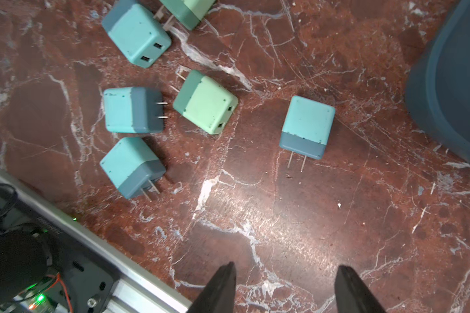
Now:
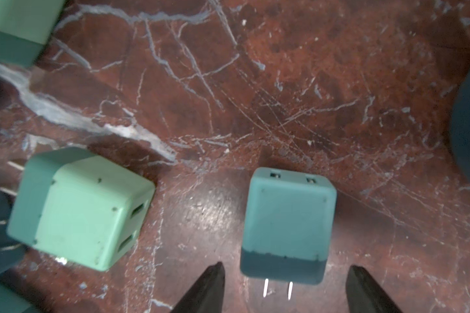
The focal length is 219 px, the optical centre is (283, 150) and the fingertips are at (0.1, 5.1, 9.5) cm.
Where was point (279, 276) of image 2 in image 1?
[299, 148]
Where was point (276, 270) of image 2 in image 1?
[298, 144]
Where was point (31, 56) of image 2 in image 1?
[193, 25]
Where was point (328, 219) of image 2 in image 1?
[329, 121]
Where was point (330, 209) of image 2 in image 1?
[330, 116]
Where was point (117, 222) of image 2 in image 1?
[223, 108]
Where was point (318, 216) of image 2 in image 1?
[324, 119]
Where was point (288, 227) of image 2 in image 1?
[307, 122]
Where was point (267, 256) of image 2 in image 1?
[294, 136]
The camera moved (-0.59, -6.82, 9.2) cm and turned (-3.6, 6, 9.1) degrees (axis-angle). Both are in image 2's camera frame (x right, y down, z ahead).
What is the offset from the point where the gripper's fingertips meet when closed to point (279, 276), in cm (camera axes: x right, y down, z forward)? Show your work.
Match in image 1: (299, 148)
Lens distortion: small
Corrected for the turn = (299, 148) rotated by (3.6, -6, -9.1) degrees = (275, 134)
Shift in y = 134 - 276 = -142 px
Pixels from centre = 134 - 150 = -16 px
Depth = (focal length * move down - pixels from centre * move ahead) / shift = (219 * (-6.82) - (-16) * 9.2) / (-142) = (-1493.58 - (-147.2)) / (-142) = -1346.38 / (-142) = 9.5 cm
Right of the camera ~ -0.2 cm
Down from the camera ~ 5.1 cm
From the fingertips = (right, down, depth) - fingertips = (-0.2, 5.1, 9.5) - (0.1, 5.1, 9.5) = (-0.3, 0.0, 0.0) cm
Would the fingertips close on that exact spot? yes
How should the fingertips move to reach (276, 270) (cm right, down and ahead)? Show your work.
Match in image 1: (298, 144)
Lens distortion: small
Corrected for the turn = (298, 144) rotated by (3.6, -6, -9.1) degrees = (273, 130)
Shift in y = 130 - 270 = -140 px
Pixels from centre = 130 - 150 = -20 px
Depth = (focal length * move down - pixels from centre * move ahead) / shift = (219 * (-6.82) - (-20) * 9.2) / (-140) = (-1493.58 - (-184)) / (-140) = -1309.58 / (-140) = 9.4 cm
Right of the camera ~ -0.3 cm
Down from the camera ~ 4.8 cm
From the fingertips = (right, down, depth) - fingertips = (-0.3, 4.8, 9.4) - (0.1, 5.1, 9.5) = (-0.4, -0.3, -0.1) cm
Would the fingertips close on that exact spot? yes
